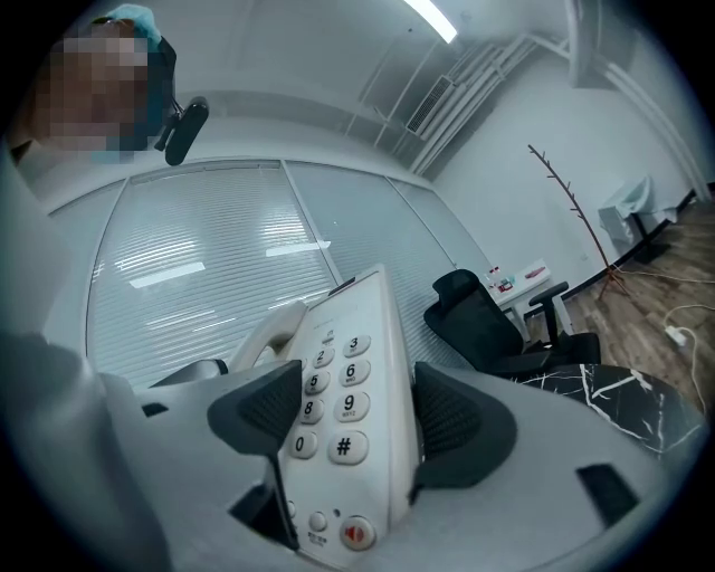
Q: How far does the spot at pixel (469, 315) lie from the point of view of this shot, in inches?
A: 32.1 inches
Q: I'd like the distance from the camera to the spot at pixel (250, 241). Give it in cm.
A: 66.6 centimetres
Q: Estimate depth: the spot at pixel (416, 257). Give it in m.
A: 1.142 metres
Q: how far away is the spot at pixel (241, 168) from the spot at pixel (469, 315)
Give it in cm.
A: 167.0 centimetres
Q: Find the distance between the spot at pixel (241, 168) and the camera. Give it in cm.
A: 85.6 centimetres
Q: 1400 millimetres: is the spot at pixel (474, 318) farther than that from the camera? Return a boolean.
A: false
